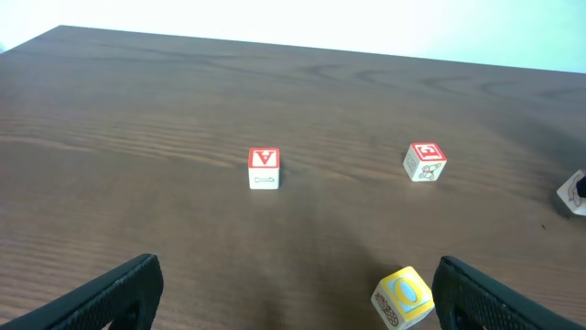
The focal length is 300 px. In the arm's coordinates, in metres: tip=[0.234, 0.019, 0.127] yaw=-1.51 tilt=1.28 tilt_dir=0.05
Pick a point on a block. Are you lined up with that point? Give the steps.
Block: at (401, 298)
Where the gripper would land if it went straight down: below the image
Offset right in the image ≈ 0.080 m
Offset up in the image ≈ 0.040 m
Image right, in the arm's axes = (cos(yaw), sin(yaw)) = (cos(-1.51), sin(-1.51)) = (0.061, -0.998)
Image up, in the arm's axes = (-sin(yaw), cos(yaw)) = (0.998, 0.061)
Move = offset right × image right + offset up × image up = 0.080 × (0.061, -0.998) + 0.040 × (0.998, 0.061) = (0.045, -0.077) m
Goal = tip + move = (0.234, 0.019) + (0.045, -0.077) = (0.279, -0.058) m
Length of the move = √(0.045² + (-0.077)²) = 0.089 m
Lined up (within 0.02 m)? 0.089 ≥ 0.02, so no
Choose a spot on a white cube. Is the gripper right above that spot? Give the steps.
White cube: at (572, 191)
Where the gripper would land if it went straight down: below the image
Offset right in the image ≈ 0.268 m
Offset up in the image ≈ 0.143 m
Image right, in the arm's axes = (cos(yaw), sin(yaw)) = (cos(-1.51), sin(-1.51)) = (0.061, -0.998)
Image up, in the arm's axes = (-sin(yaw), cos(yaw)) = (0.998, 0.061)
Move = offset right × image right + offset up × image up = 0.268 × (0.061, -0.998) + 0.143 × (0.998, 0.061) = (0.159, -0.259) m
Goal = tip + move = (0.234, 0.019) + (0.159, -0.259) = (0.393, -0.240) m
Length of the move = √(0.159² + (-0.259)²) = 0.304 m
Lined up (within 0.02 m)? 0.304 ≥ 0.02, so no
